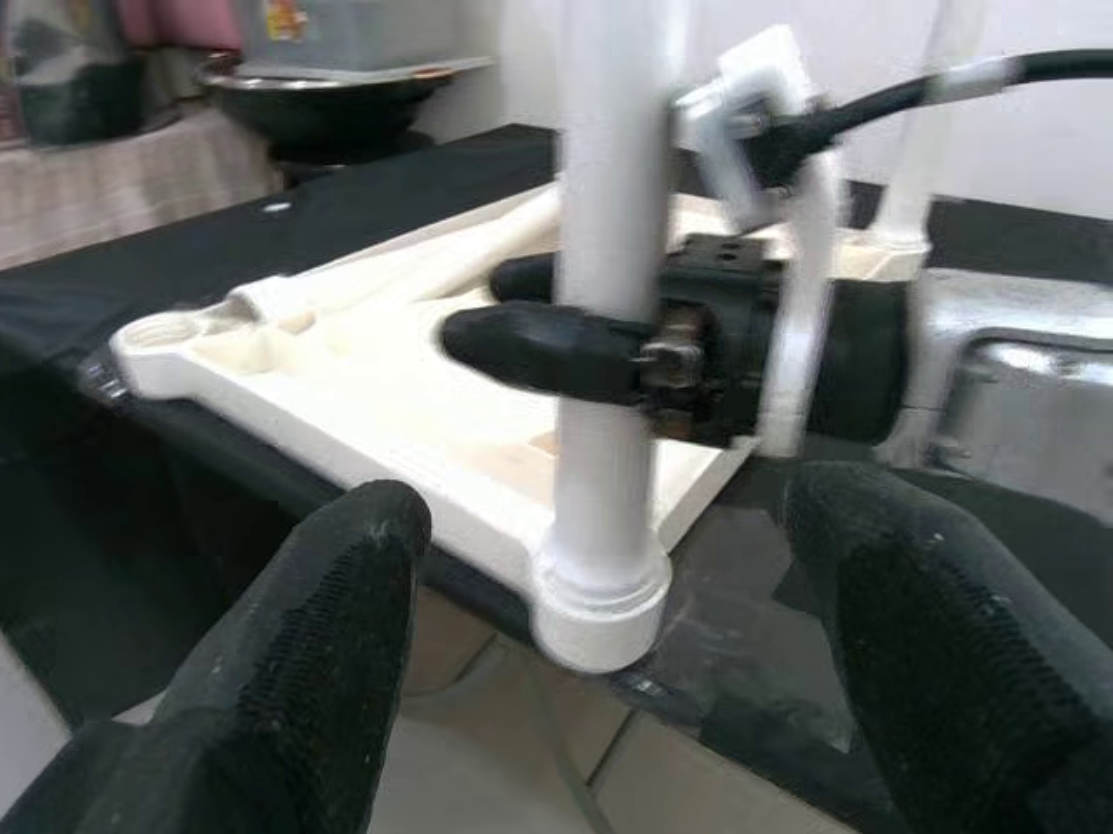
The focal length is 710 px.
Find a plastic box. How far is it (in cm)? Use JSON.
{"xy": [291, 35], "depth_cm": 92.0}
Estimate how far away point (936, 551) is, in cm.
7.1
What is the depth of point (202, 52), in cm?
108.3
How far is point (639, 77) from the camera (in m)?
0.171
